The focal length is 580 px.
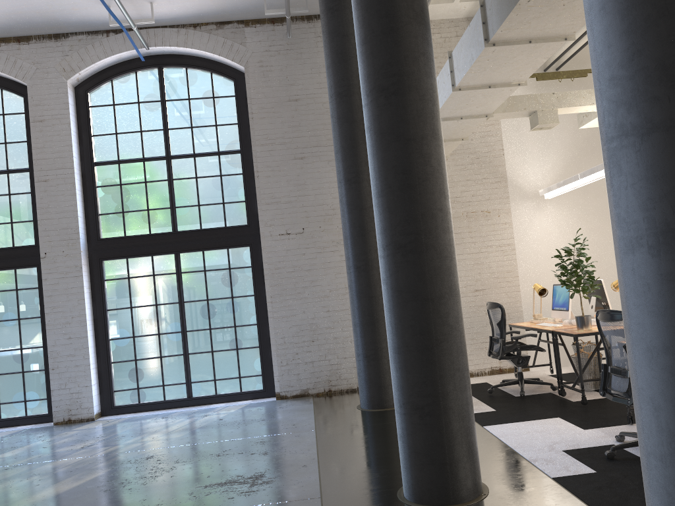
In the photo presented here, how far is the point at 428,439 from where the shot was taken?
12.2 feet

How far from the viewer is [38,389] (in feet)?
27.1

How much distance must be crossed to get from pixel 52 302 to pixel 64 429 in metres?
1.73

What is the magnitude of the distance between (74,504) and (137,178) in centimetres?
512

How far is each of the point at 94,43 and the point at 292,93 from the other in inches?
113

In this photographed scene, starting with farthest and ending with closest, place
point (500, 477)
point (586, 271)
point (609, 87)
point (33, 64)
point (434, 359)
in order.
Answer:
point (33, 64)
point (586, 271)
point (500, 477)
point (434, 359)
point (609, 87)

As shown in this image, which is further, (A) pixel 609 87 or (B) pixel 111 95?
(B) pixel 111 95

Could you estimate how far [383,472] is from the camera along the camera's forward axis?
14.8ft

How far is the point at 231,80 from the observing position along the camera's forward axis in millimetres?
8645

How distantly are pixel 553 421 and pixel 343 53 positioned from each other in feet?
15.4

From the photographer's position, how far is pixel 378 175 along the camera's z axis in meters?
3.92

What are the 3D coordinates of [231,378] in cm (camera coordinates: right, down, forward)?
(-153, 168, 840)

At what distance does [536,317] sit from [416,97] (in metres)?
4.67

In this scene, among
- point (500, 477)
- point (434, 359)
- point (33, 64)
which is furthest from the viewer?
point (33, 64)

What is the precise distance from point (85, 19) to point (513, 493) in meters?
7.78

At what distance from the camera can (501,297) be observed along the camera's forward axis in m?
8.37

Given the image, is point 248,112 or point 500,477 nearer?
point 500,477

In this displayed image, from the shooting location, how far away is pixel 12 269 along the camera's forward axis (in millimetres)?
8321

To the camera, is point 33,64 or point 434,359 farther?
point 33,64

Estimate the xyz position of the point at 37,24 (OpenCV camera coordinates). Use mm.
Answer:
(-4050, -3219, 7902)

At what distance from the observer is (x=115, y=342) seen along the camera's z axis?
8.35m

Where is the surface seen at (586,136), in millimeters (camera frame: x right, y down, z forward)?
(3662, -1840, 8579)

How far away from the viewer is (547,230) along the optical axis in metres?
8.47
